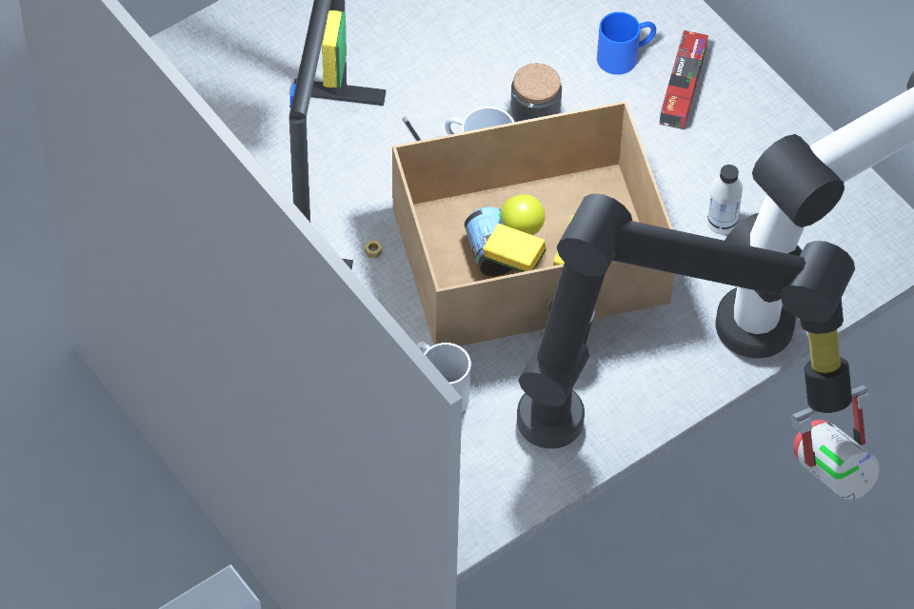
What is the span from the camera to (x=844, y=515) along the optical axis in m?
5.794

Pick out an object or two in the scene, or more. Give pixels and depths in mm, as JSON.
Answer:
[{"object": "sponge", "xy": [514, 248], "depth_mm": 5022}]

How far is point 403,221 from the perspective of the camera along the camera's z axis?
5.108 m

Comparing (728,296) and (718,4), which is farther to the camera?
(718,4)

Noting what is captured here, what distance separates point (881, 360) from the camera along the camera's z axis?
235.95 inches

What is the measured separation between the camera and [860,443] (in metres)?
4.670

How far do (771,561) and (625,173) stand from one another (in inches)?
36.36

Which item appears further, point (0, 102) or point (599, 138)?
point (0, 102)

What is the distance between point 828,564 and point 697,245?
1.420 metres

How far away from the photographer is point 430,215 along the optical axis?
518.7 centimetres

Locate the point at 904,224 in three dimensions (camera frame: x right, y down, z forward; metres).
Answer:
(0.754, -0.135, 5.195)

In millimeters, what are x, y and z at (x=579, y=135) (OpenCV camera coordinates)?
(205, -283, 5158)

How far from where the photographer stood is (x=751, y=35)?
21.157 feet

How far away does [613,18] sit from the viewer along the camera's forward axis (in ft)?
17.536

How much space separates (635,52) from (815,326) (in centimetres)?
97.4

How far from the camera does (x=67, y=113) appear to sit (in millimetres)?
5217

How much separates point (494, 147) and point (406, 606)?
0.775 metres

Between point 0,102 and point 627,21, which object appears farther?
point 0,102
